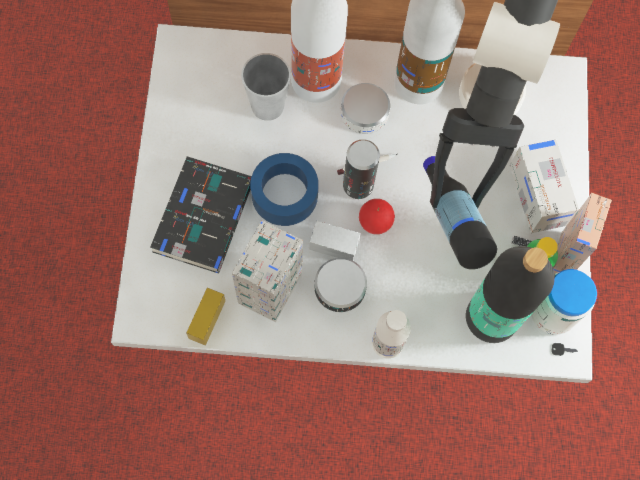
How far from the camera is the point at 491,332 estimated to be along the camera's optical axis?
5.037 feet

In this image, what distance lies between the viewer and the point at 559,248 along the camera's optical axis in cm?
160.9

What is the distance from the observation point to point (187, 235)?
5.293 ft

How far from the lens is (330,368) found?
7.661ft

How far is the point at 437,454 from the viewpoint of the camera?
227.5 cm

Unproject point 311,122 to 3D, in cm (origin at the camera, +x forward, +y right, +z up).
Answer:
(171.4, -1.5, 20.5)

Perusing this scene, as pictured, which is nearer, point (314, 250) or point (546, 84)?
point (314, 250)

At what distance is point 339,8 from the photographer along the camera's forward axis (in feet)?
4.917

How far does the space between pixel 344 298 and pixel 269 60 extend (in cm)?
41.9

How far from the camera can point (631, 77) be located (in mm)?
2612

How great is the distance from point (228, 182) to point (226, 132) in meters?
0.108

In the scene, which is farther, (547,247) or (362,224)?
(362,224)

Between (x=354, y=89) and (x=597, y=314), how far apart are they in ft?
3.381

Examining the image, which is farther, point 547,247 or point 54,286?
point 54,286

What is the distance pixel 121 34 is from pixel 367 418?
1201mm

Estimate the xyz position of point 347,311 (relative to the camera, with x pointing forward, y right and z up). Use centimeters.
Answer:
(160.4, 4.5, -11.7)

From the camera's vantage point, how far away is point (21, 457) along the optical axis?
225.0 cm
